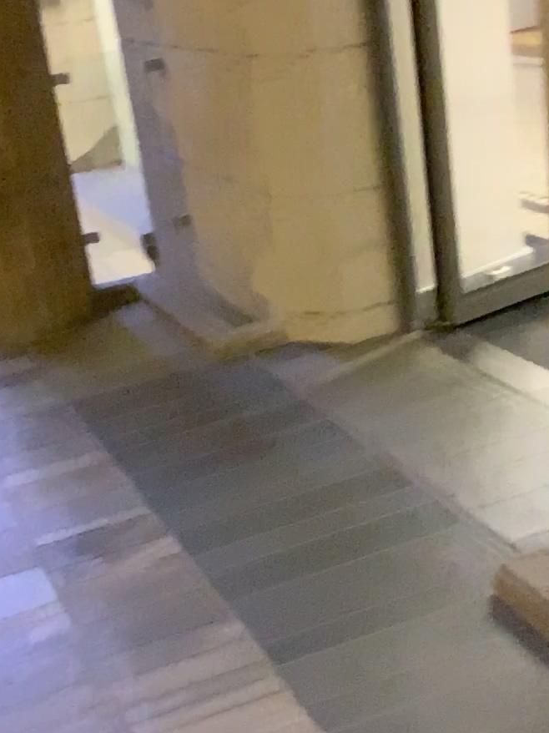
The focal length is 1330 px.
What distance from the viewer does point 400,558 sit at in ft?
9.64

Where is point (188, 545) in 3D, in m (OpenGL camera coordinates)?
(-0.20, -0.42, -3.13)

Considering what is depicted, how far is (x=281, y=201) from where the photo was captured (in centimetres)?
440

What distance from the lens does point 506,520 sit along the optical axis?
3.02m

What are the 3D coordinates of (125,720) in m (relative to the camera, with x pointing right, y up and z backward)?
(-0.28, -0.67, -2.49)

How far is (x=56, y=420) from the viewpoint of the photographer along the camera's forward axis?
4.08m

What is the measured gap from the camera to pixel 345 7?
411cm

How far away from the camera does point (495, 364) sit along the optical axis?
4.02 m

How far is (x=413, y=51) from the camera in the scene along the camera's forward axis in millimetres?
4161

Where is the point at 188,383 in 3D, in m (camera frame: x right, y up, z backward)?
(-0.27, -0.05, -4.25)

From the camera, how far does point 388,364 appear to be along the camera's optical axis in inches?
163

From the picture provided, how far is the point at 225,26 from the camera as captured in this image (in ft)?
14.1
